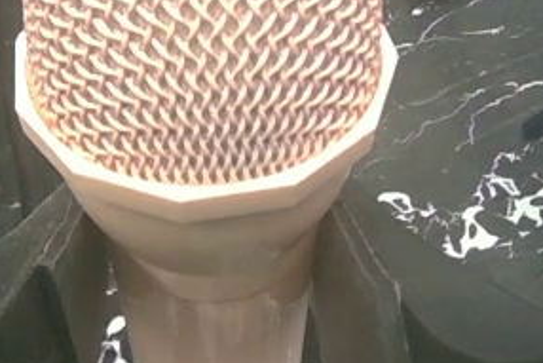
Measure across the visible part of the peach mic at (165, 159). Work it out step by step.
Real size: about 3.8 cm
Endpoints: (52, 159), (355, 159)
Apparent size = 355 - 52 = 303 px
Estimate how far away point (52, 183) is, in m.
0.587
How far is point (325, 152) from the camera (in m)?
0.101
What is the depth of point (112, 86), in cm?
9.5
